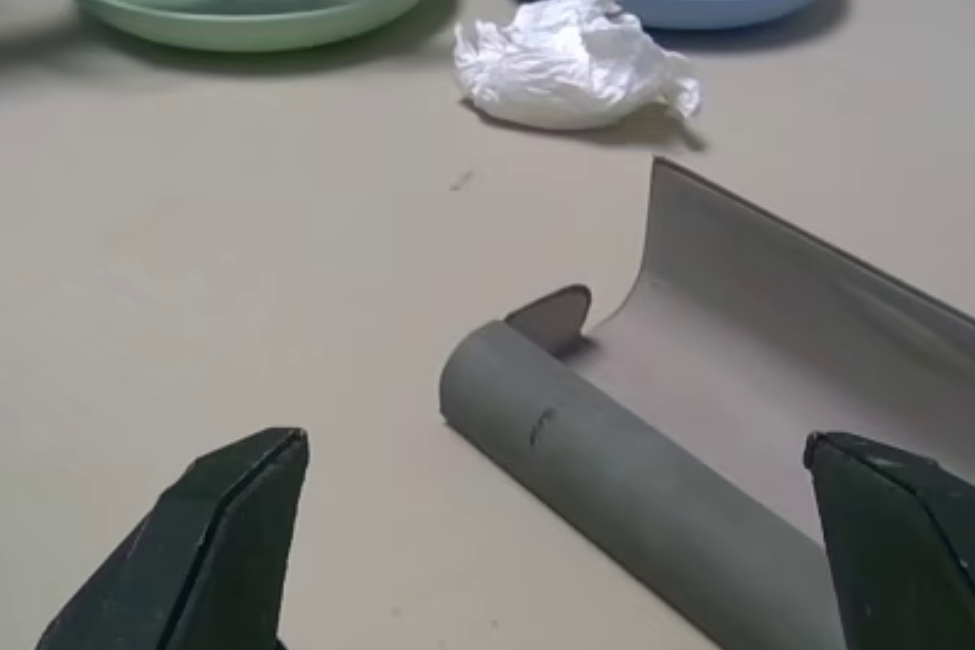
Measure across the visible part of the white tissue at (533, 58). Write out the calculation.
True size ≈ 7.8 cm
Edge pixels: (458, 66), (655, 46)
Size in pixels = sqrt((655 - 458)^2 + (66 - 46)^2) = 198 px
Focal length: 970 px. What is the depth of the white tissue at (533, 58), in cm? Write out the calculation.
Distance from the camera = focal length * true size / size in pixels = 970 * 7.8 / 198 = 38.2 cm
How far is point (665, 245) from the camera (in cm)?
29.1
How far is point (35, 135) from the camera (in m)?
0.362
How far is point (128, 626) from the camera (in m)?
0.085
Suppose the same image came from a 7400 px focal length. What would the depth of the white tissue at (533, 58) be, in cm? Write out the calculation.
Distance from the camera = focal length * true size / size in pixels = 7400 * 7.8 / 198 = 291.5 cm
